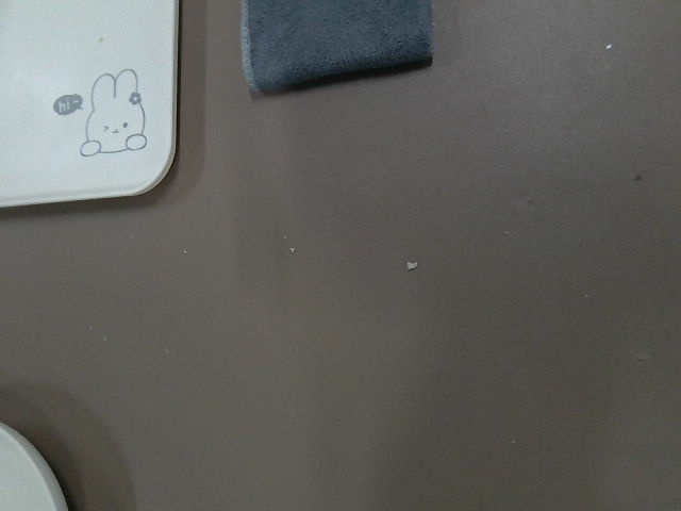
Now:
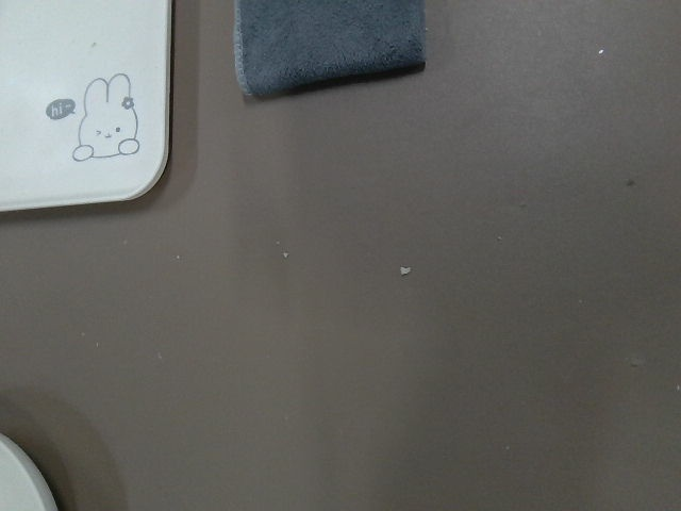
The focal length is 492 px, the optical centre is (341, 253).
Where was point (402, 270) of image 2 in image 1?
[409, 265]
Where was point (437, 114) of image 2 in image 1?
[444, 109]
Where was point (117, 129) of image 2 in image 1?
[124, 124]
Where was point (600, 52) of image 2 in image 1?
[608, 47]
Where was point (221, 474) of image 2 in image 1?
[228, 467]
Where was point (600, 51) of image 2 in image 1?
[608, 46]
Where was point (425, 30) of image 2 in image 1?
[432, 25]
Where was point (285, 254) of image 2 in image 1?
[292, 249]
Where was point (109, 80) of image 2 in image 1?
[116, 75]
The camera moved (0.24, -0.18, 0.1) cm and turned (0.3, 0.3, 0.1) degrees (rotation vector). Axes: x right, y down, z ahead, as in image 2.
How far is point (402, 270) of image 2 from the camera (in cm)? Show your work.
Match in image 1: (409, 265)
Lens distortion: small
Corrected for the turn = (409, 265) rotated by (-0.3, -0.3, -0.1) degrees = (406, 267)
Shift in x = 406 - 402 = 4 px, too small to triangulate
Estimated depth ≈ 29.3 cm
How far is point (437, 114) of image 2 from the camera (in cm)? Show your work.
Match in image 1: (444, 109)
Lens distortion: small
Corrected for the turn = (444, 109) rotated by (-0.3, -0.3, -0.1) degrees = (441, 112)
Shift in x = 441 - 437 = 4 px, too small to triangulate
Estimated depth ≈ 29.6 cm
